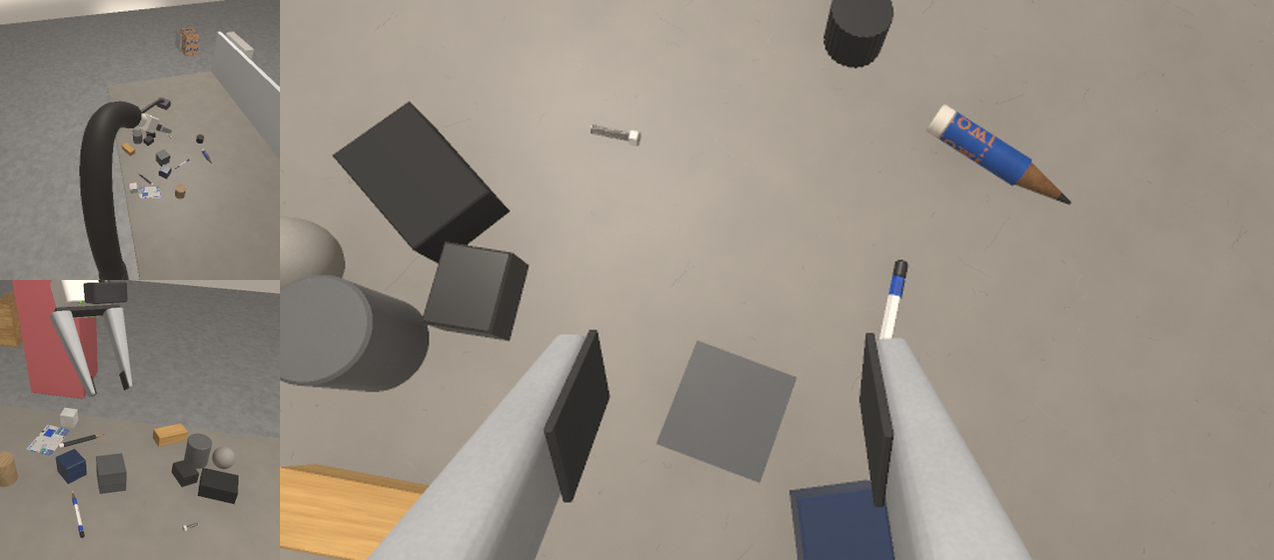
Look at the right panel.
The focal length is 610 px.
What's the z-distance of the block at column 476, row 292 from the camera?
0.287 m
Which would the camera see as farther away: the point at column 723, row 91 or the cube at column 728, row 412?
The point at column 723, row 91
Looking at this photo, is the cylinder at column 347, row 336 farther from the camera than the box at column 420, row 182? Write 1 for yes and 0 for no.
0
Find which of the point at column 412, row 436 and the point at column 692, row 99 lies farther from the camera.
The point at column 692, row 99
